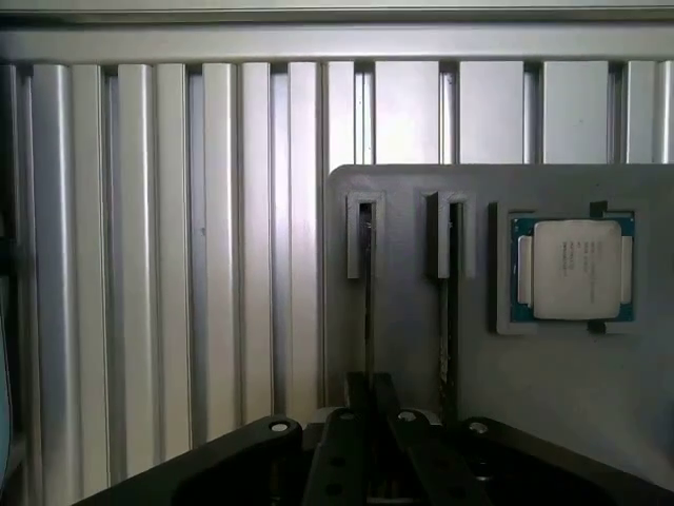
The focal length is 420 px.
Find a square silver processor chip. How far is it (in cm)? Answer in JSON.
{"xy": [576, 252], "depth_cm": 17.4}
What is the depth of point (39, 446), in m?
0.199
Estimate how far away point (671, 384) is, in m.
0.189
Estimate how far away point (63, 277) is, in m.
0.197
